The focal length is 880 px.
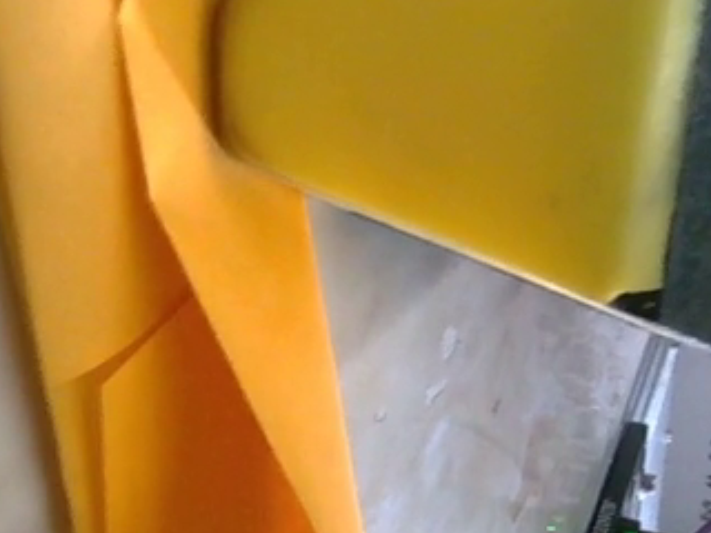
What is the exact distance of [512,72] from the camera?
0.224 ft

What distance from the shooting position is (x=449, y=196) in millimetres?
72

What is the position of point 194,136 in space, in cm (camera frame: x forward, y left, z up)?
(7.4, 1.3, 1.1)

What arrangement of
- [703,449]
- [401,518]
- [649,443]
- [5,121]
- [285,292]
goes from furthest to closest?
1. [703,449]
2. [649,443]
3. [401,518]
4. [285,292]
5. [5,121]

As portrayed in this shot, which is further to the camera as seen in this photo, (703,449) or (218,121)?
(703,449)

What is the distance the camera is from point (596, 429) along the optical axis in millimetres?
350

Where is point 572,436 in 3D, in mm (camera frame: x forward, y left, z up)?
(302, -76, -60)

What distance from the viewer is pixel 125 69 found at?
0.220 ft

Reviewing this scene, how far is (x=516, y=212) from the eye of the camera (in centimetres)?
7.0

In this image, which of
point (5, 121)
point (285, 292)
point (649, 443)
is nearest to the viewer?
point (5, 121)

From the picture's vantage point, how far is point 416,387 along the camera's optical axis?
152 millimetres

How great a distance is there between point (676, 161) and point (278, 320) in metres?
0.038

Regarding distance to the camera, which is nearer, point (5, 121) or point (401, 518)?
point (5, 121)

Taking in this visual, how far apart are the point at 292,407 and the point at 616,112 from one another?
0.129 feet

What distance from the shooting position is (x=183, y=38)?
0.236 feet

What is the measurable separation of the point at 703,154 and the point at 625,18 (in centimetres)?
1.3

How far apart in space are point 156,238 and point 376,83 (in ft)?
0.073

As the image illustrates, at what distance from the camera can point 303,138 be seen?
0.245 ft

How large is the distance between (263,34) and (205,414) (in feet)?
0.114

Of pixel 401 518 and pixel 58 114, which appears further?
pixel 401 518

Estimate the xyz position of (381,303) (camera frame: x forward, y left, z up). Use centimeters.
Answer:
(13.4, -0.4, -0.6)

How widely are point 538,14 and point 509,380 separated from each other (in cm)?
15.3

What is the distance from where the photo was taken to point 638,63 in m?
0.065
